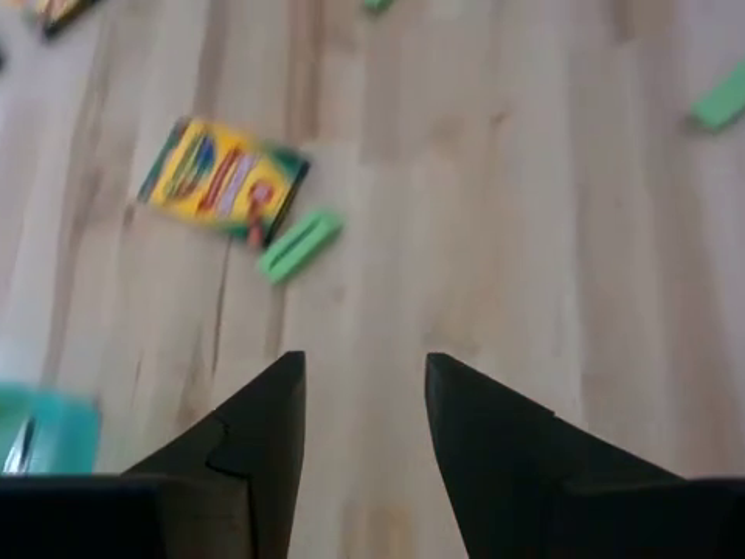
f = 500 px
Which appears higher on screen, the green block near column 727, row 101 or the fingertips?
the green block near column 727, row 101

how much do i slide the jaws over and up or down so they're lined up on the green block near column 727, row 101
right by 231 mm / up by 57 mm

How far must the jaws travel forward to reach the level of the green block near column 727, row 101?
about 218 mm

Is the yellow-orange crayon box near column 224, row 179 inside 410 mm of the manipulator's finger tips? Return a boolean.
true

